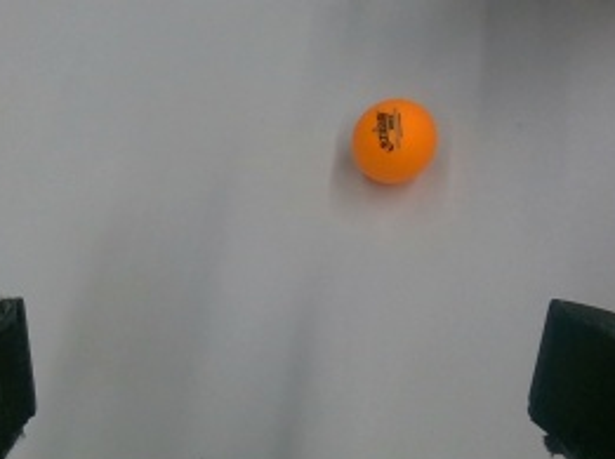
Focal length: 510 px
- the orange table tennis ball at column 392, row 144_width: 3.8 cm
